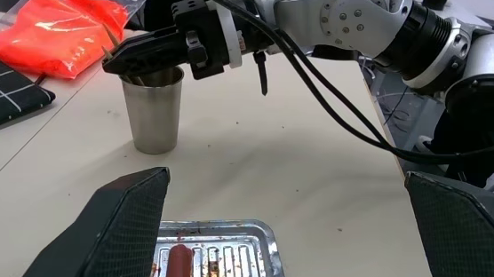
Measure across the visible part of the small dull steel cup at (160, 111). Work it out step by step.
True size ≈ 5.1 cm
Edges: (129, 118), (180, 107)
Size in the image = √((180 − 129)² + (118 − 107)²) = 52 px
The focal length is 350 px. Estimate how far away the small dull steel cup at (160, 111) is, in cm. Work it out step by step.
Distance from the camera = focal length × true size ÷ size in the image = 350 × 5.1 ÷ 52 = 34.3 cm
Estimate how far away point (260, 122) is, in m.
0.447
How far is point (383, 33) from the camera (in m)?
0.296
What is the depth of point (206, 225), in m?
0.290
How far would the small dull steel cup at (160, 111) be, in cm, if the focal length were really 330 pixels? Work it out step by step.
Distance from the camera = focal length × true size ÷ size in the image = 330 × 5.1 ÷ 52 = 32.4 cm
